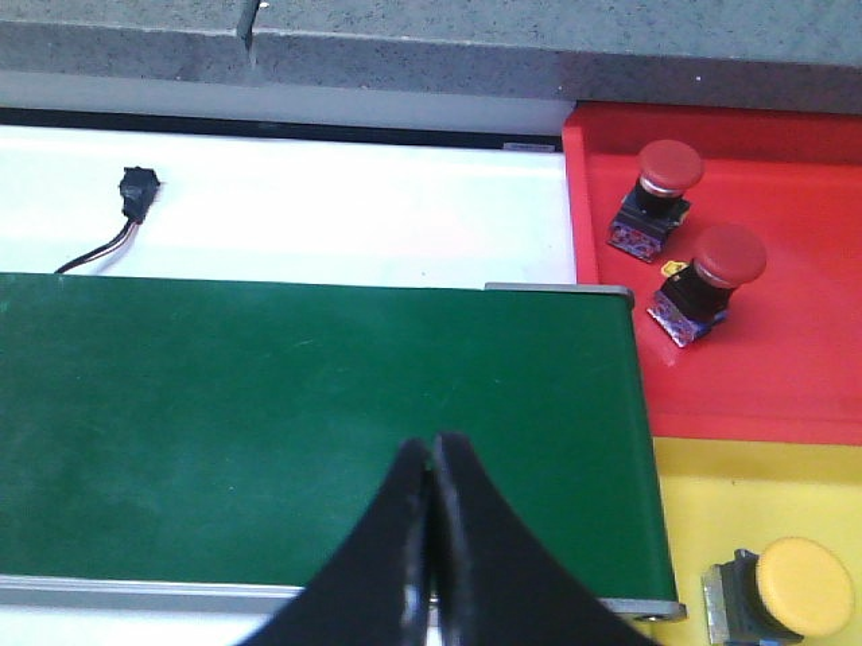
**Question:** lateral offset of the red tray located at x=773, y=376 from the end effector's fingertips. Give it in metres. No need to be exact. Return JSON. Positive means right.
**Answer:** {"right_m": 0.20}

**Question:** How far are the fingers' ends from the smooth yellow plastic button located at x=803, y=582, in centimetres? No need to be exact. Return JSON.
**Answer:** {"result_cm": 22}

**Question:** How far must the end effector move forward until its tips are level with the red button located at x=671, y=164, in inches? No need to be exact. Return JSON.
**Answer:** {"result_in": 12}

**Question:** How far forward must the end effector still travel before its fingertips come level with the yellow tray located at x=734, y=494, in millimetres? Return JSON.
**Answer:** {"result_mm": 206}

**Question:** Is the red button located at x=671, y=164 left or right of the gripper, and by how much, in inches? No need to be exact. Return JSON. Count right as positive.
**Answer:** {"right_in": 5}

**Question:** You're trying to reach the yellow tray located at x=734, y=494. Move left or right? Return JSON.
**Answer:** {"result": "right"}

